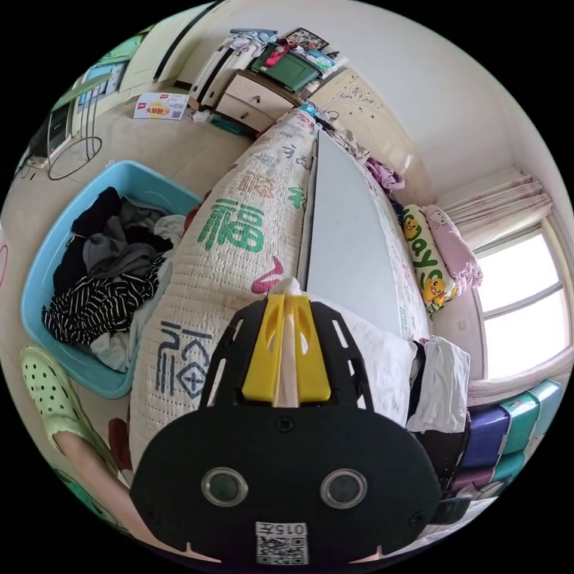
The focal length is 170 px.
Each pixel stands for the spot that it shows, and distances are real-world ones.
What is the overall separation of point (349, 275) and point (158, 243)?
2.002 ft

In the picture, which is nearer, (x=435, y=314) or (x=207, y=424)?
(x=207, y=424)

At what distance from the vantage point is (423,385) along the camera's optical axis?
48.2cm

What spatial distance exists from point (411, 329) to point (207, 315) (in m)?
0.89

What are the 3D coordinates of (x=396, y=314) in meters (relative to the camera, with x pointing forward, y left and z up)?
(0.536, -0.397, -0.079)

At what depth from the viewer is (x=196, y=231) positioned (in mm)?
218

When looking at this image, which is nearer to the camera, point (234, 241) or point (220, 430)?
point (220, 430)

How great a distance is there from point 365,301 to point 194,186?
91.9cm

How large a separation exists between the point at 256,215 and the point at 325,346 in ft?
0.85

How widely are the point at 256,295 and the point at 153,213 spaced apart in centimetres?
54.3

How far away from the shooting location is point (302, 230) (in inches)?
13.16

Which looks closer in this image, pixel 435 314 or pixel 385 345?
pixel 385 345

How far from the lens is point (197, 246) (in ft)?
0.68

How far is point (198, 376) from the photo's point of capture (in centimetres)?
15.0

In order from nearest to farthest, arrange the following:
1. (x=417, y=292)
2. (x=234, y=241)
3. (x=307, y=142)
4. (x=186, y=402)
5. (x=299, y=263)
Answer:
(x=186, y=402) < (x=234, y=241) < (x=299, y=263) < (x=307, y=142) < (x=417, y=292)

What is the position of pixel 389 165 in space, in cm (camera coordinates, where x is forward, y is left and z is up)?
(145.3, -122.1, 152.6)

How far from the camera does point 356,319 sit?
28.3 centimetres

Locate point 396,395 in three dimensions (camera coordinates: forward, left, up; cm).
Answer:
(33.7, -28.3, -27.0)

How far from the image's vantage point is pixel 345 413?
0.05 metres

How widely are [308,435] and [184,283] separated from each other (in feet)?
0.66

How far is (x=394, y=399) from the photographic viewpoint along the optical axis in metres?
0.33

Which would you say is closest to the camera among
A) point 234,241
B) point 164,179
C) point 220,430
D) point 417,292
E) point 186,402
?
point 220,430

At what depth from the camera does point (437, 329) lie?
1.38 m
